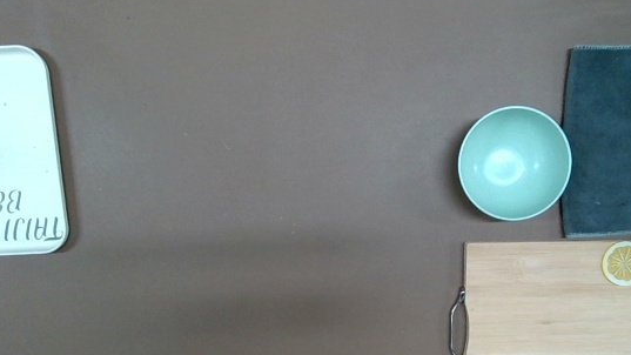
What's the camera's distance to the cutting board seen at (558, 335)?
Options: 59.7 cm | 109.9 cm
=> 59.7 cm
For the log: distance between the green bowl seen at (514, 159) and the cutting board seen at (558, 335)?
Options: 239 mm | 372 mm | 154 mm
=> 239 mm
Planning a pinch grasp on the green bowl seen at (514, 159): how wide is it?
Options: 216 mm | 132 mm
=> 132 mm
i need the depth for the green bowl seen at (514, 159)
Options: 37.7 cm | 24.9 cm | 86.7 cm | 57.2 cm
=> 57.2 cm
